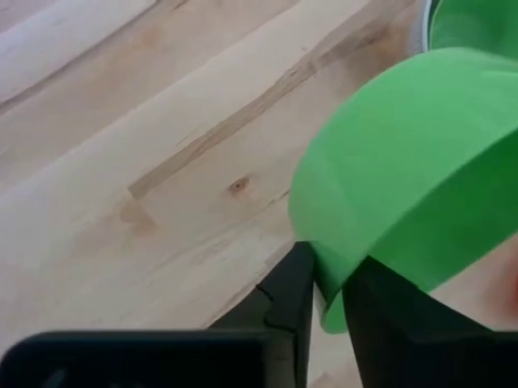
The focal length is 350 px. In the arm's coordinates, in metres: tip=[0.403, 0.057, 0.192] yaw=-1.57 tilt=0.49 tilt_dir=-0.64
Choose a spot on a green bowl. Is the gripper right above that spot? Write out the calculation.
Green bowl: pixel (437, 163)
Spot straight below the gripper: (242, 230)
Error right in the image: about 0.010 m
Error up in the image: about 0.026 m
Image right, in the arm's axes = (cos(yaw), sin(yaw)) = (cos(-1.57), sin(-1.57)) = (0.001, -1.000)
Image up, in the arm's axes = (-sin(yaw), cos(yaw)) = (1.000, 0.001)
Move = error right * image right + error up * image up = 0.010 * (0.001, -1.000) + 0.026 * (1.000, 0.001) = (0.026, -0.010) m
Target = tip + move = (0.403, 0.057) + (0.026, -0.010) = (0.429, 0.047) m
Length of the move = sqrt(0.026^2 + (-0.010)^2) = 0.028 m
Lined up (within 0.02 m)? 0.028 >= 0.02, so no
